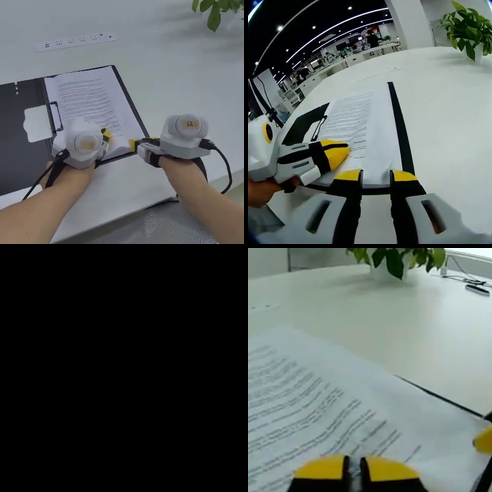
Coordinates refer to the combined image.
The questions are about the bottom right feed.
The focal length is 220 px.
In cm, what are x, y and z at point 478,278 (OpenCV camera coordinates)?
(79.9, -65.0, 133.7)

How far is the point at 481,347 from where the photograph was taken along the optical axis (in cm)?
29.2

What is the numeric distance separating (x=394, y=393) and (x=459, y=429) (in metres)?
0.060

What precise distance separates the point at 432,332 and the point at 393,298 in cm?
20.9

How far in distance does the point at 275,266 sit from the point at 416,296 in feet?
8.465

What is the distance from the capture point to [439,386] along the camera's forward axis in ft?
0.676

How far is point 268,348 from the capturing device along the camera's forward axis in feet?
0.779

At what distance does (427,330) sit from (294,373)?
0.720 feet

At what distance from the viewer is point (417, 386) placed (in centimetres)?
20.5

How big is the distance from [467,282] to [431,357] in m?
0.931

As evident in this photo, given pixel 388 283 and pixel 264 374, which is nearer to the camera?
pixel 264 374

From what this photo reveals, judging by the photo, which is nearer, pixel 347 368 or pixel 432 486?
pixel 432 486

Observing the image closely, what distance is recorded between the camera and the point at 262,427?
13.5 centimetres

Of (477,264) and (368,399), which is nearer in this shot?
(368,399)

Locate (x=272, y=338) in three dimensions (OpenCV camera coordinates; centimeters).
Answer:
(-12.7, -3.9, 26.0)

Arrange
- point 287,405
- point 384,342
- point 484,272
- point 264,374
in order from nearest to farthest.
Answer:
point 287,405
point 264,374
point 384,342
point 484,272

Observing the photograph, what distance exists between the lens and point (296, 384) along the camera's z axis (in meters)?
0.181

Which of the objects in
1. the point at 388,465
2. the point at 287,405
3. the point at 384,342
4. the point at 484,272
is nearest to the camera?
the point at 388,465

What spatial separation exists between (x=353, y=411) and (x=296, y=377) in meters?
0.068

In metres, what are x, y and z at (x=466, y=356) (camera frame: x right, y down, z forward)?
(0.126, -0.016, 0.263)

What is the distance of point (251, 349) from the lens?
0.233 meters

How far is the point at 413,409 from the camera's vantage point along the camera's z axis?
158 millimetres

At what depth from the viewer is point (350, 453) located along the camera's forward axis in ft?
0.406
